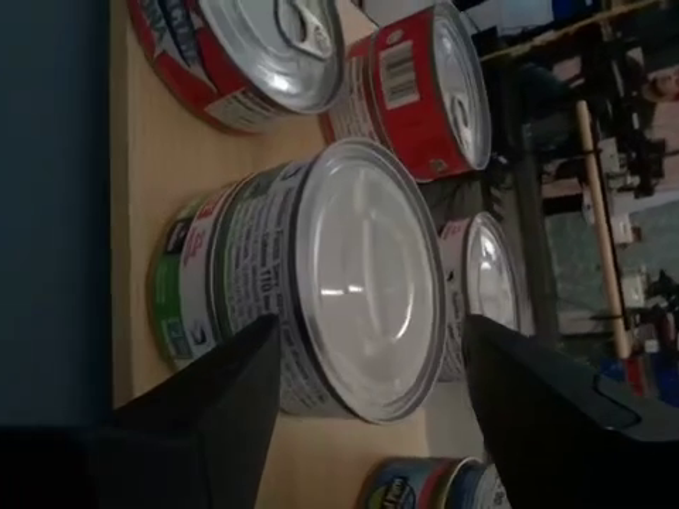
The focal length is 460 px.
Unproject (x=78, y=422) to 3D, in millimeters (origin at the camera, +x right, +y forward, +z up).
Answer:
(-94, 161, -60)

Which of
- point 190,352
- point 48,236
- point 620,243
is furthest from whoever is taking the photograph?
point 620,243

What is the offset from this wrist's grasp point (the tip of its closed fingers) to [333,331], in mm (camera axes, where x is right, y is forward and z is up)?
(-10, 6, 0)

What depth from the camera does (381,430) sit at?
0.241 metres

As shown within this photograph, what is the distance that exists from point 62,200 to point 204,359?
0.127m

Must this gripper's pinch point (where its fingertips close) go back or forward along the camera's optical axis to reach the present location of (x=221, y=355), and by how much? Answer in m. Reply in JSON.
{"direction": "back", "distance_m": 0.029}

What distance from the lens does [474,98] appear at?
0.824ft

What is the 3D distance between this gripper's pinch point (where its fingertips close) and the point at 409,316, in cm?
4.1

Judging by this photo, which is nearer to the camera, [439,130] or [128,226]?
[128,226]

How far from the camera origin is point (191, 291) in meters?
0.128

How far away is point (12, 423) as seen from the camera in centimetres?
14.7

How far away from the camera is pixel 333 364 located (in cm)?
11.3

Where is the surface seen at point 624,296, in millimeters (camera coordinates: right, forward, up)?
(1377, 2232, -202)

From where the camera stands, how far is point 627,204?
265.6 centimetres

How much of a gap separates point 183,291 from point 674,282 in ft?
10.951

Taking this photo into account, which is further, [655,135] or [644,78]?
[655,135]

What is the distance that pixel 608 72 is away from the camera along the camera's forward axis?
2.386m

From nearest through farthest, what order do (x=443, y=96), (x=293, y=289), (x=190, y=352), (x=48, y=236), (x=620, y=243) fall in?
(x=293, y=289) < (x=190, y=352) < (x=48, y=236) < (x=443, y=96) < (x=620, y=243)

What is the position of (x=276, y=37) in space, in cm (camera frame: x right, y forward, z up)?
(-2.3, 16.9, 8.0)

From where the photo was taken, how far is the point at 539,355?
3.24 inches

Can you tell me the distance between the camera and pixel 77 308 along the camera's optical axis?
0.549ft

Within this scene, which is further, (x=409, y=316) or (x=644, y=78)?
(x=644, y=78)

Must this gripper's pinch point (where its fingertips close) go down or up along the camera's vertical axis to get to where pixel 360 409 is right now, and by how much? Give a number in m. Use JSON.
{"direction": "down", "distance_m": 0.021}

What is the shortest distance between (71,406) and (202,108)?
0.117m

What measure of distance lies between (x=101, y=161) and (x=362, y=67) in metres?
0.126

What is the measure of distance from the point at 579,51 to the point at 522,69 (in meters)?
0.286

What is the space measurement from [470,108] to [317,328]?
180 millimetres
